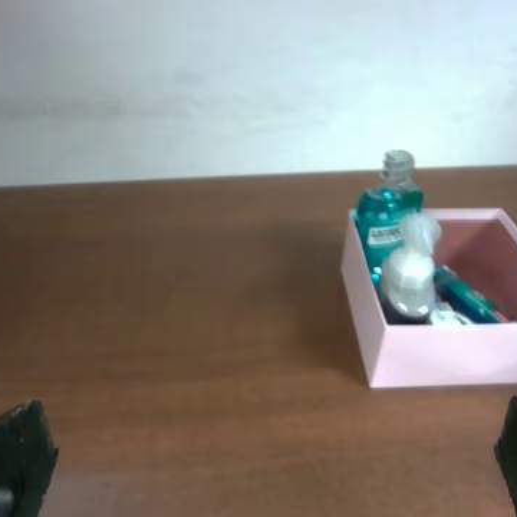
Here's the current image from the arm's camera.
the teal bottle @ (395, 198) separation from fingertips = 43.9 centimetres
lateral correction for the box @ (516, 352) = right
tool tip to the box @ (516, 352) along axis = 28.6 centimetres
